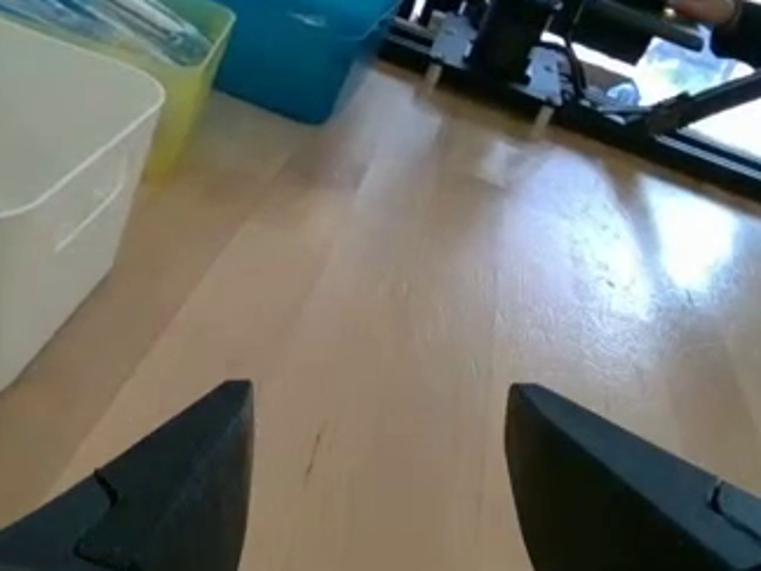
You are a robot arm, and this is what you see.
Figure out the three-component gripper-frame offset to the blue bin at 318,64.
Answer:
0.2 in to the left, then 0.8 in up, then 16.9 in forward
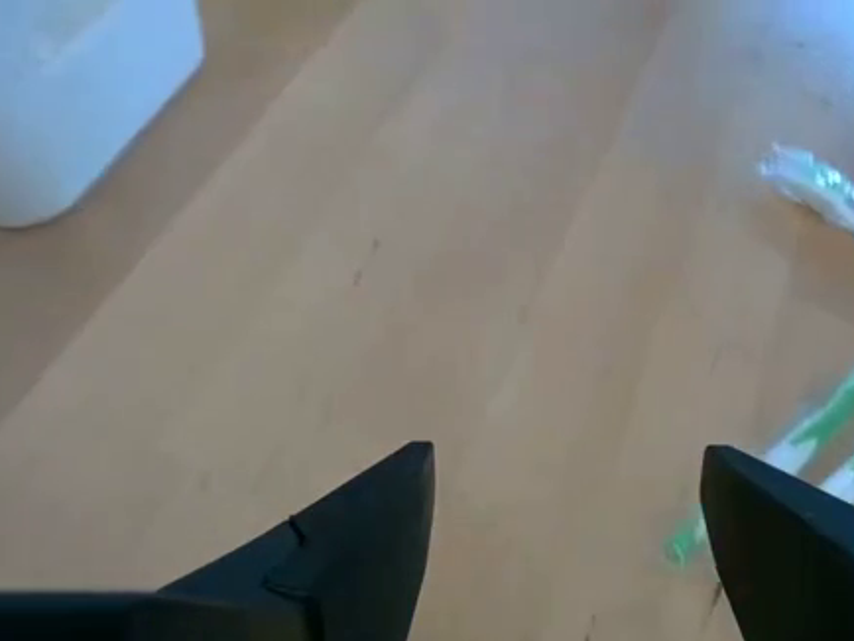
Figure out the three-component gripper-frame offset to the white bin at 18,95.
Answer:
6.4 in to the left, then 2.6 in up, then 4.5 in forward
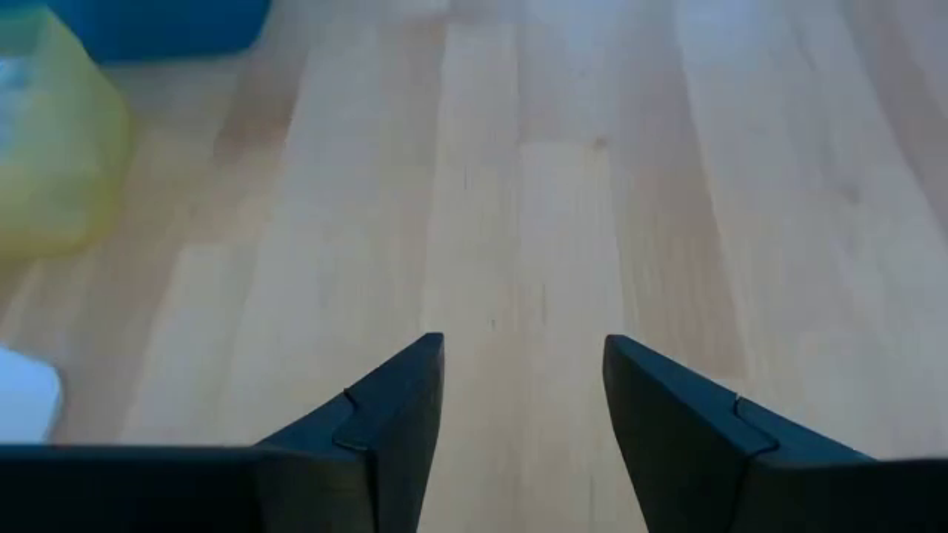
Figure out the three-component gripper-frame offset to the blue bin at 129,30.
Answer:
9.5 in to the left, then 3.9 in up, then 9.9 in forward
